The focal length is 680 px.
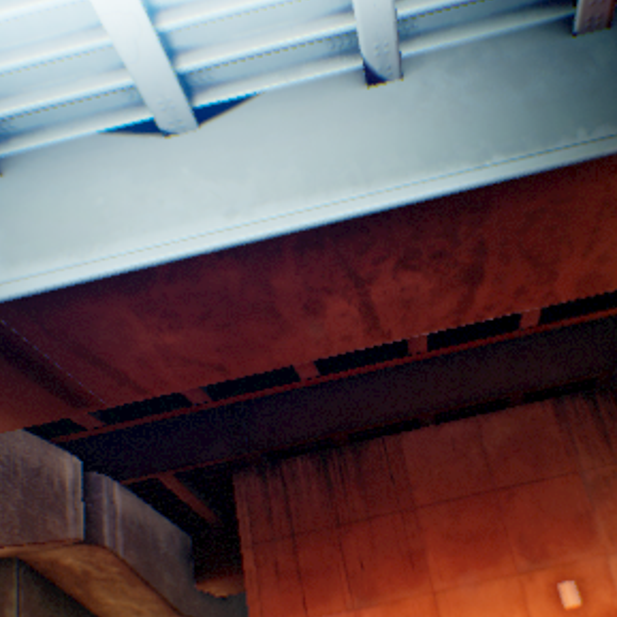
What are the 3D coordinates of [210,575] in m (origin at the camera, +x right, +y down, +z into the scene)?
(-2.28, 6.24, 15.35)

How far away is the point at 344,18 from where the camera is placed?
19.7 ft

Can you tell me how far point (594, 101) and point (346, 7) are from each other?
2103 mm

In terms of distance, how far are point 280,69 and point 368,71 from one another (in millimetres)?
808

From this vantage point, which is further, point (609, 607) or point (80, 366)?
point (609, 607)

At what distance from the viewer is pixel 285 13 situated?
5.98m

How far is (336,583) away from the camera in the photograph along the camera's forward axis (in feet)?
37.1

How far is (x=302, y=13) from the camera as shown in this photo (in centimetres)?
599

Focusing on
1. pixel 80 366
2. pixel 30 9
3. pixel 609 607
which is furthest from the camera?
pixel 609 607

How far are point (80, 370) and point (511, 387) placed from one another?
838 centimetres

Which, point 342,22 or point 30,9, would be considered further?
point 342,22

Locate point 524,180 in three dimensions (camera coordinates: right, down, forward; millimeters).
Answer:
(1695, -955, 5438)

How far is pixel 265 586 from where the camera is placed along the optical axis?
1154 cm

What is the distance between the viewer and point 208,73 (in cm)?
633

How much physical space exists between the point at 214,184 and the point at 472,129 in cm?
213

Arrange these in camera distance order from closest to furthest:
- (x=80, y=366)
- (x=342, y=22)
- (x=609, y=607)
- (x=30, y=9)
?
(x=30, y=9) < (x=342, y=22) < (x=80, y=366) < (x=609, y=607)

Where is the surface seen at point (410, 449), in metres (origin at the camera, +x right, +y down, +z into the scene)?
(1.92, 2.64, 12.29)

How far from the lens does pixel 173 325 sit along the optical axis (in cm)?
642

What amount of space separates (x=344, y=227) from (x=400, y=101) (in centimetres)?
122

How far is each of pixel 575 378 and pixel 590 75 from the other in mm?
7939

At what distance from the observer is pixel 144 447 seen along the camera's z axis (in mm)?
13574

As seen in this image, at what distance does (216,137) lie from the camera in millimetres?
6222

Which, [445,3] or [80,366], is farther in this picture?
[80,366]
